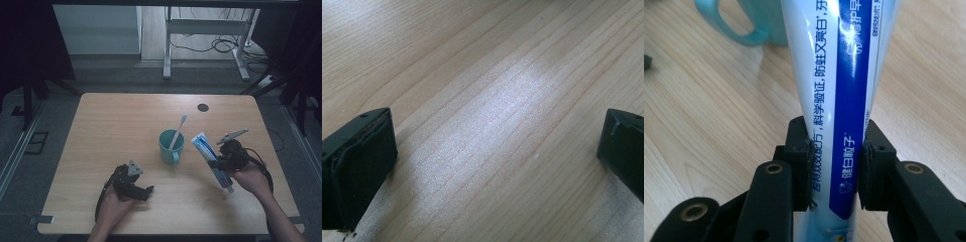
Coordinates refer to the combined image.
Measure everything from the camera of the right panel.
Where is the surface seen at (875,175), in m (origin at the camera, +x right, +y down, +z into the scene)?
(0.024, 0.019, 0.074)

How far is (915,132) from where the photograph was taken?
18.3 cm

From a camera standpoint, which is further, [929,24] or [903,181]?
[929,24]

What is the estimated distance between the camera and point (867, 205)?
7.8 centimetres

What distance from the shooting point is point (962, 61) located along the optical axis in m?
0.195

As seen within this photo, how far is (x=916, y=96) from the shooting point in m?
0.191

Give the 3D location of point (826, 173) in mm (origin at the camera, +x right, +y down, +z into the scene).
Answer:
(8, 20, 82)

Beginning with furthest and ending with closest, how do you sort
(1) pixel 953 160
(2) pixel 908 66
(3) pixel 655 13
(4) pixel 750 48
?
(3) pixel 655 13, (4) pixel 750 48, (2) pixel 908 66, (1) pixel 953 160

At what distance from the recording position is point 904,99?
0.629 feet

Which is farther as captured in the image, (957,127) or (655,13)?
(655,13)

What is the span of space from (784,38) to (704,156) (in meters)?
0.130

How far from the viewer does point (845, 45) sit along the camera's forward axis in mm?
72

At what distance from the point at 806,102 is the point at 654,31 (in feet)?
0.822

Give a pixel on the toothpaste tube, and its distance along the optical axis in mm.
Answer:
(839, 91), 75 mm

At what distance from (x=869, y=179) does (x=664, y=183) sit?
0.194 meters

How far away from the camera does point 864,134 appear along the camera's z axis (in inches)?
3.17

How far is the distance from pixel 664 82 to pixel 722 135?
0.088 meters

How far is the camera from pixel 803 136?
0.085 metres
